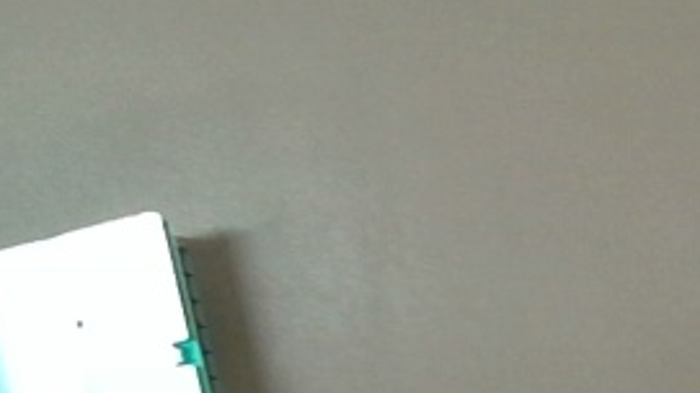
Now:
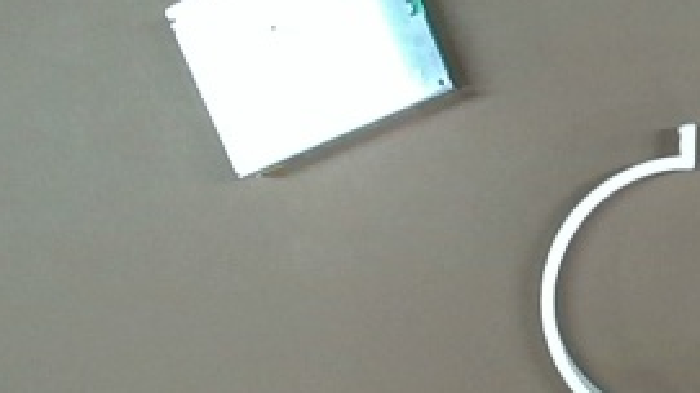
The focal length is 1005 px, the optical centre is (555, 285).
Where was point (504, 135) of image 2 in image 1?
out of view
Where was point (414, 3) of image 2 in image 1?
[187, 349]
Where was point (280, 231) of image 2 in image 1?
out of view
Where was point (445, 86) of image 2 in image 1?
out of view
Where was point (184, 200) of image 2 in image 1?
out of view
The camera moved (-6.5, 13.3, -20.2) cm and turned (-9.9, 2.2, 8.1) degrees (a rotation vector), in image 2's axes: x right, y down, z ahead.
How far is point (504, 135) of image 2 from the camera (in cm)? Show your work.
Same point in image 1: out of view, so can't triangulate
Depth: about 58.6 cm
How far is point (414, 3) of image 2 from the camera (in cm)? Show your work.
Same point in image 1: (187, 349)
Lens distortion: small
Corrected for the turn = (187, 349) rotated by (9.9, -2.2, -8.1) degrees = (143, 230)
Shift in x = 143 - 414 = -271 px
Pixels from centre = 143 - 555 = -412 px
Depth = (focal length * move right - pixels from centre * move ahead) / shift = (1005 * (-6.5) - (-412) * (-20.2)) / (-271) = (-6532.5 - 8322.4) / (-271) = -14854.9 / (-271) = 54.8 cm
